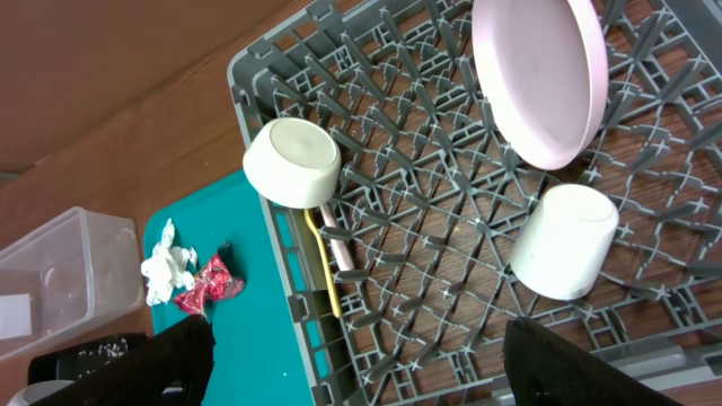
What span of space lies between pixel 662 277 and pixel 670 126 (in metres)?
0.15

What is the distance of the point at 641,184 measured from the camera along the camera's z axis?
14.11 inches

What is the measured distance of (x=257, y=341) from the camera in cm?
51.4

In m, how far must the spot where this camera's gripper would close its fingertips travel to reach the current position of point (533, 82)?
0.33

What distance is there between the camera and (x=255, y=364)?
1.670 ft

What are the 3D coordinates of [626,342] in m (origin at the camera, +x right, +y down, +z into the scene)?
(0.250, 0.131, 0.336)

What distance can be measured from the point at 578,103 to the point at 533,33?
81mm

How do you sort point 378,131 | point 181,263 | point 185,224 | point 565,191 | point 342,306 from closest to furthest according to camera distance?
point 565,191
point 342,306
point 378,131
point 181,263
point 185,224

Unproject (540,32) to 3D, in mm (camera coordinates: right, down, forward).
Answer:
(155, -143, 308)

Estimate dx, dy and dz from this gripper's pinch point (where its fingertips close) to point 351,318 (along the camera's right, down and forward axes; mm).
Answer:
(-7, 109, 355)

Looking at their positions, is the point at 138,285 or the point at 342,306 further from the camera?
the point at 138,285

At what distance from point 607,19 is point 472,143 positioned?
191 mm

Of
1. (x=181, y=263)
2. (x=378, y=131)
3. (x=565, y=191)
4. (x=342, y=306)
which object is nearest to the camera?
(x=565, y=191)

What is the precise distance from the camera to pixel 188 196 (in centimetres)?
60.6

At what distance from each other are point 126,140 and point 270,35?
434 millimetres

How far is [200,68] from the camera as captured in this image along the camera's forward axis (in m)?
0.67

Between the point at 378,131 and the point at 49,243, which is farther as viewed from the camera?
the point at 49,243

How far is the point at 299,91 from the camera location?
522 mm

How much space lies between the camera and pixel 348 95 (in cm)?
51.2

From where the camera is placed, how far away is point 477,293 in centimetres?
40.3

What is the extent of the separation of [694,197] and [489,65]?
8.89 inches

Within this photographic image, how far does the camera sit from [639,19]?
38.7cm

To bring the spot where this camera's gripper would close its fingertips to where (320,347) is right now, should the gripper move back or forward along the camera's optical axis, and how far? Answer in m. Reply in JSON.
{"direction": "forward", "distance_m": 0.301}

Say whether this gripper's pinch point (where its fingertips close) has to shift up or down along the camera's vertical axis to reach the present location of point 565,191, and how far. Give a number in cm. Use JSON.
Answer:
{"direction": "up", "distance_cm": 4.3}

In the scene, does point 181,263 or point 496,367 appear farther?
point 181,263

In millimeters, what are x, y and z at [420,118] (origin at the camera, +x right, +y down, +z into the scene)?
(80, -104, 465)

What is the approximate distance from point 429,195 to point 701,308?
10.53 inches
